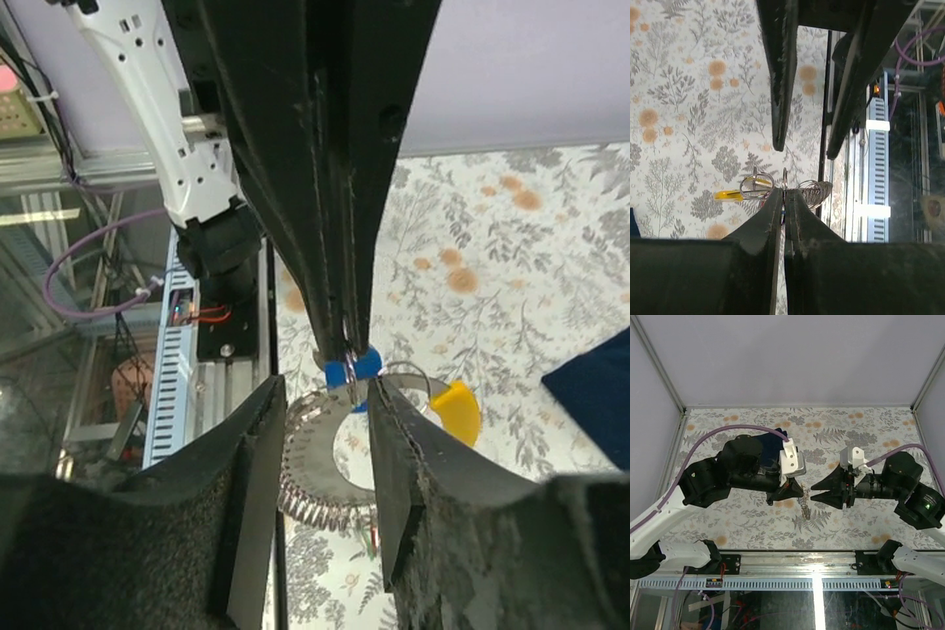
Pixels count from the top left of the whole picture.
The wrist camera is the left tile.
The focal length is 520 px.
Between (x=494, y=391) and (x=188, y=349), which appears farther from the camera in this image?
(x=188, y=349)

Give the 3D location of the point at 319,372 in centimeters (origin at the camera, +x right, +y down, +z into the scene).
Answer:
(0.5, 6.5, 57.0)

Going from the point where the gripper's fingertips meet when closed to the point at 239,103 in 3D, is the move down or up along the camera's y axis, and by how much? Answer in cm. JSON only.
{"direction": "up", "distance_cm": 6.9}

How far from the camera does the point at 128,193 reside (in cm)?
78.2

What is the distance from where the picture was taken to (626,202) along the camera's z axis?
70.0cm

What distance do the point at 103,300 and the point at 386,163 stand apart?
23.18 inches

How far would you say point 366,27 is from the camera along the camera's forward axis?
0.110 meters

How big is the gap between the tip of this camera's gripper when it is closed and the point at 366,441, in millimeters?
390

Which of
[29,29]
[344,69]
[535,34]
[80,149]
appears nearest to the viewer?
[344,69]

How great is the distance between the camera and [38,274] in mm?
682

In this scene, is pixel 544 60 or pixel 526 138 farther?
pixel 526 138

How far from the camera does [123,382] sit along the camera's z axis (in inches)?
22.73

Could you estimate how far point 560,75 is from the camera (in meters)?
0.758

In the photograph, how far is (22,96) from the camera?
0.795 meters

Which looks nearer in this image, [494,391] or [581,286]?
[494,391]

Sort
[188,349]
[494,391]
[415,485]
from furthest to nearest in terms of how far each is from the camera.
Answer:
[188,349] → [494,391] → [415,485]

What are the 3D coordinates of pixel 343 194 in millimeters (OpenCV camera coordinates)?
(8, -33, 141)

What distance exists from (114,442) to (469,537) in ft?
1.792

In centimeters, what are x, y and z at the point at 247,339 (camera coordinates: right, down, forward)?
(-7.7, 2.8, 59.1)

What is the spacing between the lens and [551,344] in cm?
57.4

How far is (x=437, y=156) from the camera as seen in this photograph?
2.545 feet

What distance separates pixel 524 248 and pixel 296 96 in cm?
60.8

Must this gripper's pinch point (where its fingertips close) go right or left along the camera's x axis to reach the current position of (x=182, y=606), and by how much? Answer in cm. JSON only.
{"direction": "left", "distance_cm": 1.9}

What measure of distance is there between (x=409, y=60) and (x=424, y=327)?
1.626 feet

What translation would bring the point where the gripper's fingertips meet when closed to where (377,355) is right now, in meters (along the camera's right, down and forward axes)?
(0.019, -0.006, 0.034)

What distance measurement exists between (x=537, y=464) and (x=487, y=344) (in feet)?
0.465

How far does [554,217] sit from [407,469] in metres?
0.703
